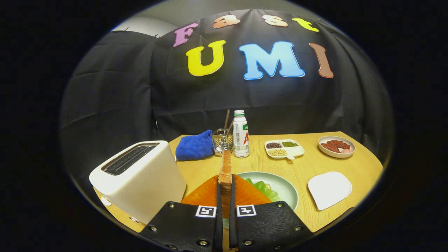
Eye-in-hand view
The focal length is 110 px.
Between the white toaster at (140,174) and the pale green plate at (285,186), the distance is 12.7in.
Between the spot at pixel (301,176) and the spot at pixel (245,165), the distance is 8.3in.
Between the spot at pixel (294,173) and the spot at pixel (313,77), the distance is 23.9in.
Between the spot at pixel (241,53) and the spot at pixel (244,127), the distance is 21.4in.
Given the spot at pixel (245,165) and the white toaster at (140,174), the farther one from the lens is the spot at pixel (245,165).
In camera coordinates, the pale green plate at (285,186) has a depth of 9.5in.
